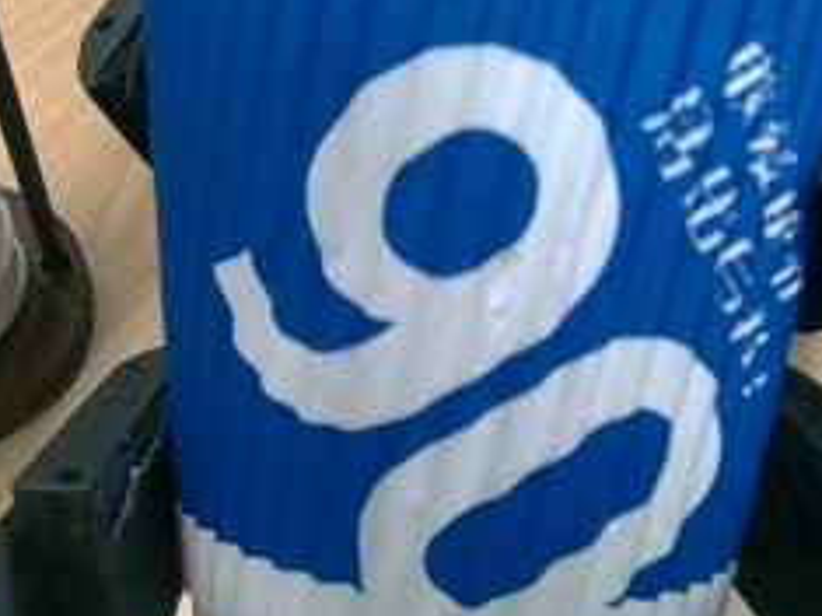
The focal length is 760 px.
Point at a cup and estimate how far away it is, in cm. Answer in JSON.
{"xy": [494, 124], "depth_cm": 5.0}
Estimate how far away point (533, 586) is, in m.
0.061
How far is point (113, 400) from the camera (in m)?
0.080
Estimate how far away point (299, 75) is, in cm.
5.1
